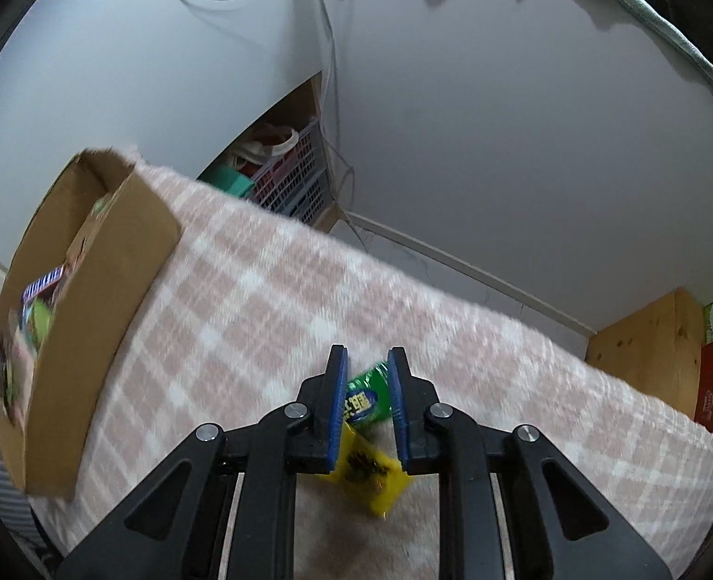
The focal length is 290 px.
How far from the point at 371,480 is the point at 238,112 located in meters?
0.49

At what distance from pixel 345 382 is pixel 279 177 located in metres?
0.59

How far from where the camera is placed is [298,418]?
7.6 centimetres

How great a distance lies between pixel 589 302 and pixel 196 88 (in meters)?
0.96

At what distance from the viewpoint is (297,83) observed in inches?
17.27

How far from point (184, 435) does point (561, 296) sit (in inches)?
33.77

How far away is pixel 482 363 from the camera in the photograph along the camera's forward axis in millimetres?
122

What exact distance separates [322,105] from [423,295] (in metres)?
0.60

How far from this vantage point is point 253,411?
0.397ft

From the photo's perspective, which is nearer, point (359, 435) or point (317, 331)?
point (359, 435)

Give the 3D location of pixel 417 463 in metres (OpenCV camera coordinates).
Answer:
(0.016, 0.047, 0.066)

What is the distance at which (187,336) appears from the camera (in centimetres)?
13.7

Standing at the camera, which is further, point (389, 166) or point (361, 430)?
point (389, 166)

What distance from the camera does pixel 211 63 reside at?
0.27 metres

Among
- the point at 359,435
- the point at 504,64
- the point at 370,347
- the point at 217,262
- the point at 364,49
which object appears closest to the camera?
the point at 359,435

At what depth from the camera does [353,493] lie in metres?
0.10

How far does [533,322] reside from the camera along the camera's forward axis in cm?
77.7

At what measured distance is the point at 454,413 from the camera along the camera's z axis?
3.03 inches

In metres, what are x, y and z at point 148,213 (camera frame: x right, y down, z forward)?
(-0.116, -0.042, 0.125)

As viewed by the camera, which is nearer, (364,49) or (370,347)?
(370,347)

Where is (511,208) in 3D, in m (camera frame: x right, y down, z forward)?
(0.331, -0.172, 0.536)

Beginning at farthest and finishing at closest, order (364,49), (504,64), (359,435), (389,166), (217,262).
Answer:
(389,166) > (364,49) > (504,64) > (217,262) > (359,435)

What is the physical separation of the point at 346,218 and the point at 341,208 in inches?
1.69
